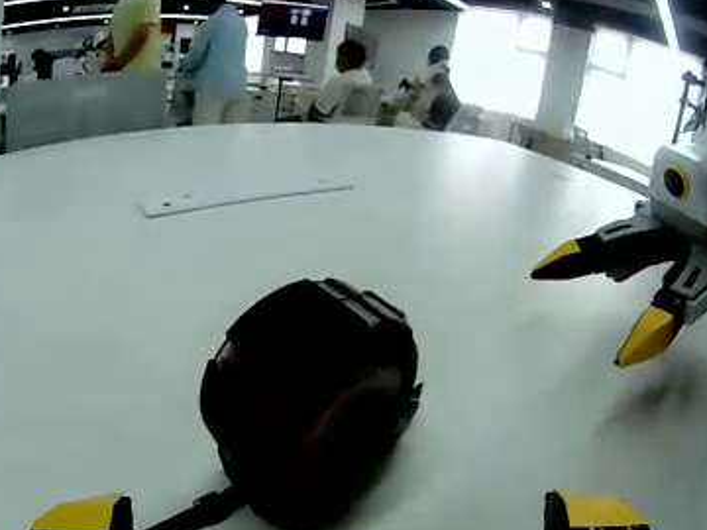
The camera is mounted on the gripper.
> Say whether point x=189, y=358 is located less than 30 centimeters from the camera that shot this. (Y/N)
Y
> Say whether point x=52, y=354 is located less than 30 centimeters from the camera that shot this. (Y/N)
Y
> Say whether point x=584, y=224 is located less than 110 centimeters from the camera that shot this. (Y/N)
Y
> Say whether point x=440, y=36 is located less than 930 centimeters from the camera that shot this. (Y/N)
Y
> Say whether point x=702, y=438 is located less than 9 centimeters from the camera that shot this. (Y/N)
N
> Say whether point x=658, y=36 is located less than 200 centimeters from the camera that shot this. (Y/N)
N
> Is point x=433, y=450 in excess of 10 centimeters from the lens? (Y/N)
Y
